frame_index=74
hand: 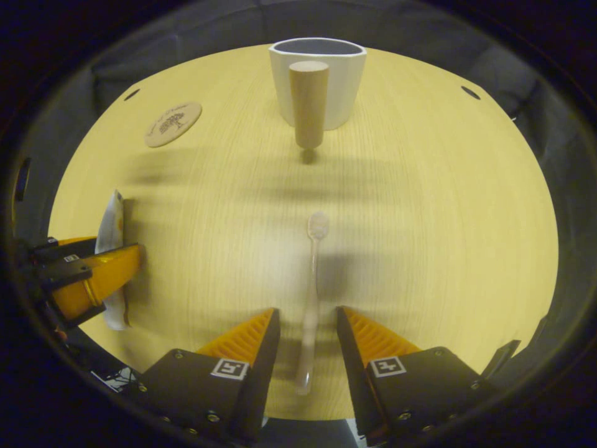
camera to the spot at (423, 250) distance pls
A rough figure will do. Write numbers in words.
One hundred thirty-eight millimetres.
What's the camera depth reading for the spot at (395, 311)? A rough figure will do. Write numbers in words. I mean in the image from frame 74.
One hundred twenty-eight millimetres.
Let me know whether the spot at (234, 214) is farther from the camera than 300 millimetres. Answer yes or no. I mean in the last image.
No.
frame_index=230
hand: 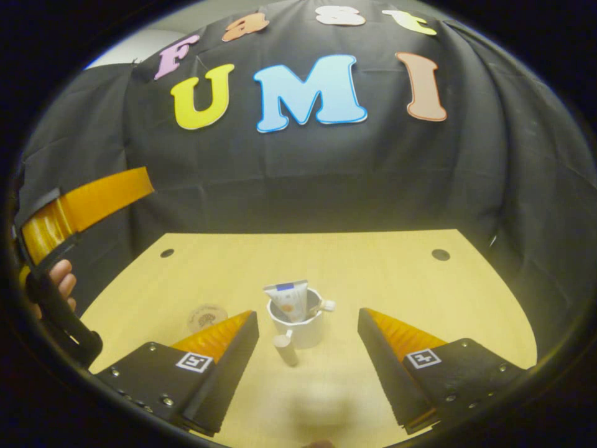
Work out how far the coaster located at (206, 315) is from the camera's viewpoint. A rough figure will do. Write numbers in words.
Three hundred thirteen millimetres.
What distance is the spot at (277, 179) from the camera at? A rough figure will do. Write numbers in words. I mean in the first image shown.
One hundred sixty millimetres.
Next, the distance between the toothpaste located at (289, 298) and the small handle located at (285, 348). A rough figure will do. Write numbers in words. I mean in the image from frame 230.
Sixty-eight millimetres.
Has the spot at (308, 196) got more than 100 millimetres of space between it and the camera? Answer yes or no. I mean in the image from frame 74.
Yes.
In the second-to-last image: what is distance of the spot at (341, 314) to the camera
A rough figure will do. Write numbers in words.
One hundred twenty-six millimetres.
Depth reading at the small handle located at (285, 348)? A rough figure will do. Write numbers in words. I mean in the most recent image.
One hundred seventy-five millimetres.
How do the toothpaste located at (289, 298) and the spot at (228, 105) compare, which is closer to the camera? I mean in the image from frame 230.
The toothpaste located at (289, 298).
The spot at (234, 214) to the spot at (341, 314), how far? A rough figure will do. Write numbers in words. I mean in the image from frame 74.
One hundred nineteen millimetres.
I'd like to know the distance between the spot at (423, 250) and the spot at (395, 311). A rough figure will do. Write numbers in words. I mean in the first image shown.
Sixty-one millimetres.
